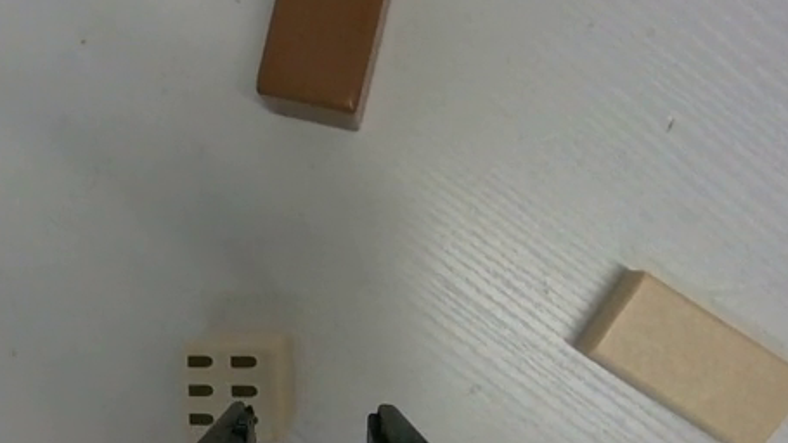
Question: After rotating the image 180 degrees, does the dotted block at pixel (238, 383) appear to the left of the plain tan block at pixel (691, 362)? Format: JSON
Answer: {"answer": "no"}

Question: Which side of the brown block at pixel (331, 6), left or right from the camera's view, can a gripper come in from sideways with no risk of bumping the plain tan block at pixel (691, 362)? Format: JSON
Answer: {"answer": "left"}

